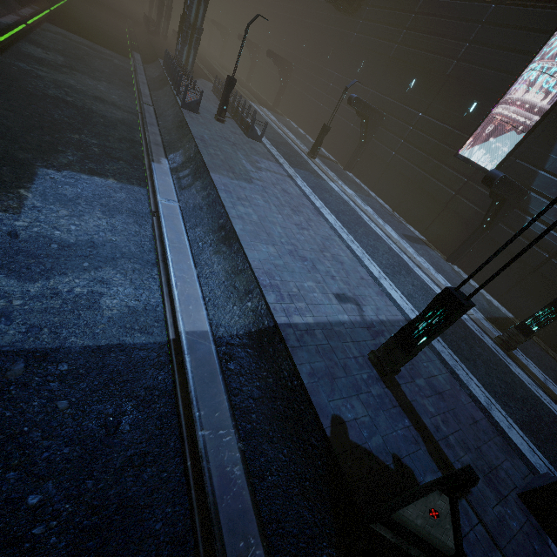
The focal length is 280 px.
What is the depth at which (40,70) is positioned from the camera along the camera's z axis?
45.9 ft

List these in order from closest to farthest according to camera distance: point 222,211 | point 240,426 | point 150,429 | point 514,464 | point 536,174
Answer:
point 150,429 → point 240,426 → point 514,464 → point 222,211 → point 536,174

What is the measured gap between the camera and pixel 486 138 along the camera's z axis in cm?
1605

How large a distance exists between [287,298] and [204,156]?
8.30 m

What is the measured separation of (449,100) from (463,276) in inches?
455

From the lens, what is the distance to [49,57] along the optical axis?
16.0 m

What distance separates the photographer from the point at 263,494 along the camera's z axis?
4.56m

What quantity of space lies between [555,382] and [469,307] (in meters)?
9.29

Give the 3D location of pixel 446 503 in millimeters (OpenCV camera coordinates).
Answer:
(2432, 3266, 4043)

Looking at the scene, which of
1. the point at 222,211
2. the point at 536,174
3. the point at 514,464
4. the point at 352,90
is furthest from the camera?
the point at 352,90

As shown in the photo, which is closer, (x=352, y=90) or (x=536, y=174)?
(x=536, y=174)

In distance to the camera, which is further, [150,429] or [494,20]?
[494,20]

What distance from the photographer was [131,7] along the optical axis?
53438 millimetres

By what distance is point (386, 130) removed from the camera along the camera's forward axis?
71.0 feet

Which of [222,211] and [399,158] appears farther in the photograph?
[399,158]

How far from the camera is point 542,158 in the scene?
13961 mm

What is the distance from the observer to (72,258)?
21.4 ft

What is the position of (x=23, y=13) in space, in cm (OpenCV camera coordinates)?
(-1615, -1682, 1767)

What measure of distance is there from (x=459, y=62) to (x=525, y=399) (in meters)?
19.8

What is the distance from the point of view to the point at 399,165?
67.1ft

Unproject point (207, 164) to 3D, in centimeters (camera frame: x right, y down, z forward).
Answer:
(-291, -466, 1142)

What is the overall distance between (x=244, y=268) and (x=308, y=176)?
11.7 m

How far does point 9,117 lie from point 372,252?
14.5 meters
